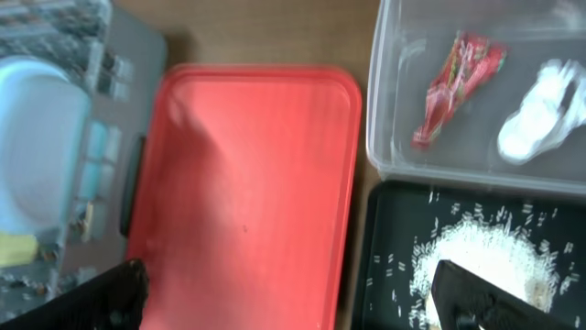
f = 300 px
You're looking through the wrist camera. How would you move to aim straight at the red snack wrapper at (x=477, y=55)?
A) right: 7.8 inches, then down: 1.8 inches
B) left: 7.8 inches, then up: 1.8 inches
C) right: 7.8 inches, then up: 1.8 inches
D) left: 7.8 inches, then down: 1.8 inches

C) right: 7.8 inches, then up: 1.8 inches

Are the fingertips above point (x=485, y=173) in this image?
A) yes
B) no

B) no

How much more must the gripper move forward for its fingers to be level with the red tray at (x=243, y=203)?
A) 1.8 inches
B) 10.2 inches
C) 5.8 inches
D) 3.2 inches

B) 10.2 inches

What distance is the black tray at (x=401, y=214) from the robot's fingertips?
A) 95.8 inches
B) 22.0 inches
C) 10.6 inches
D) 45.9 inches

C) 10.6 inches

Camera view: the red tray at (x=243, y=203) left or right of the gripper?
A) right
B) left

B) left

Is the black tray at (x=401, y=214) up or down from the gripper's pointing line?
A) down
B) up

A) down

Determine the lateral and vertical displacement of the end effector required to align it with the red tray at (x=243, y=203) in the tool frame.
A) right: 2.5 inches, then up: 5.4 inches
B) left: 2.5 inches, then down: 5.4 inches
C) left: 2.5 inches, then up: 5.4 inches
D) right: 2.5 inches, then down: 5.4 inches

B) left: 2.5 inches, then down: 5.4 inches

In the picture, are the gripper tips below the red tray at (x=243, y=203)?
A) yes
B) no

A) yes

